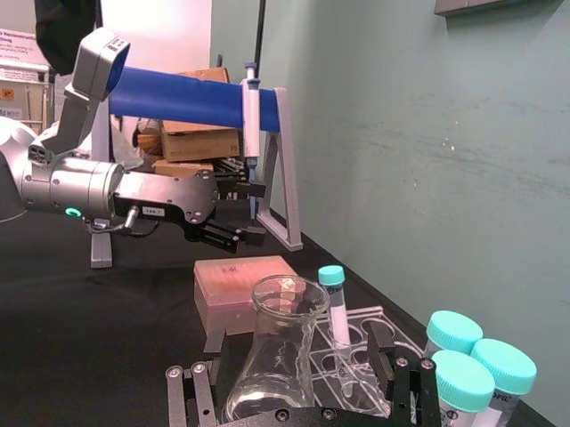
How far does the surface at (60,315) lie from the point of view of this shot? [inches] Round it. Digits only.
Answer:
15
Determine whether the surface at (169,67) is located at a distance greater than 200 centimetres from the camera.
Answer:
Yes
